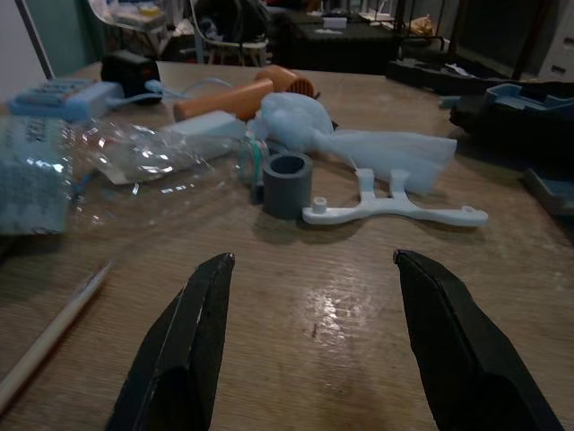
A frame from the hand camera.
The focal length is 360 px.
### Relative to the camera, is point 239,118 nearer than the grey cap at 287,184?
Nope

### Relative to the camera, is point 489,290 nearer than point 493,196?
Yep

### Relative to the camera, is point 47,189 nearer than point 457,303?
Nope

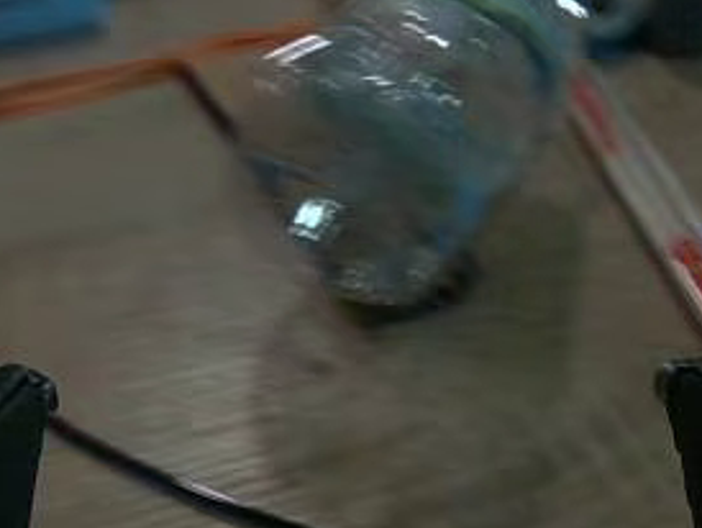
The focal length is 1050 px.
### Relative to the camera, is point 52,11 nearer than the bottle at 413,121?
Nope

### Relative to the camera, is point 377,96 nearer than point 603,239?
Yep

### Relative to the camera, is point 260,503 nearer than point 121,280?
Yep

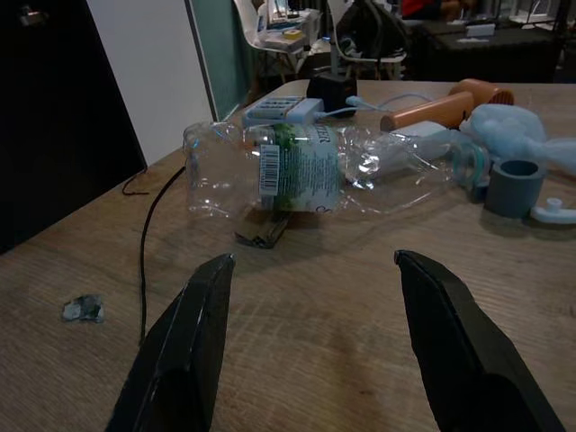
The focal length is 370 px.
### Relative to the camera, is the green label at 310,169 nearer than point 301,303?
Nope

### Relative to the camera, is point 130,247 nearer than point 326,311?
Nope

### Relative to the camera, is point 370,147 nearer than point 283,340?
Nope

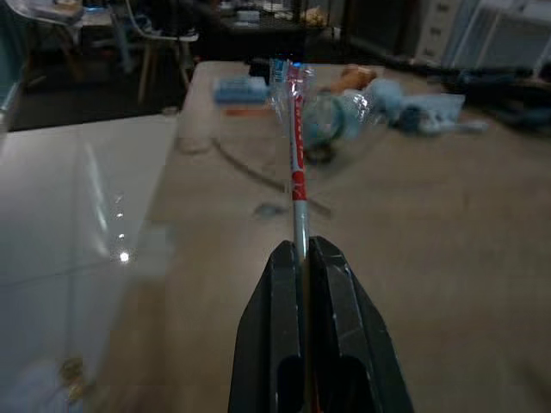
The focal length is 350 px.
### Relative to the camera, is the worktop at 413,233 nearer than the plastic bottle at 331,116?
Yep

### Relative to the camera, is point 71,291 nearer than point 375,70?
Nope

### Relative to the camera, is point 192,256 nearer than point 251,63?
Yep

